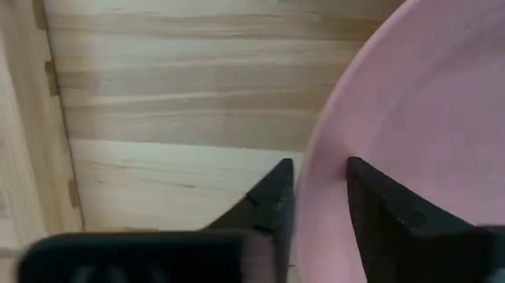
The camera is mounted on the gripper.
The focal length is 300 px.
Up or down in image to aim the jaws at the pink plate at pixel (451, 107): up
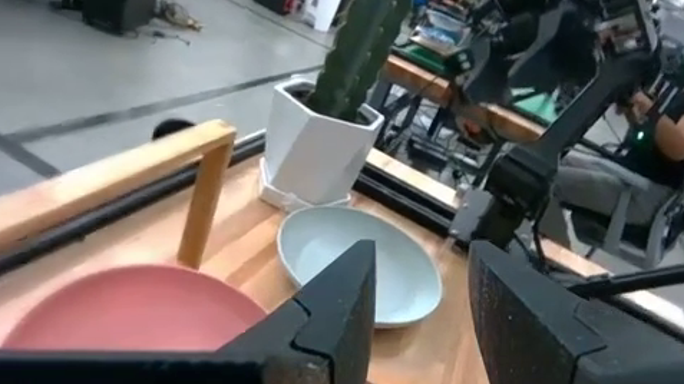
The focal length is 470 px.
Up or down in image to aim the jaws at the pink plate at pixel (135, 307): down
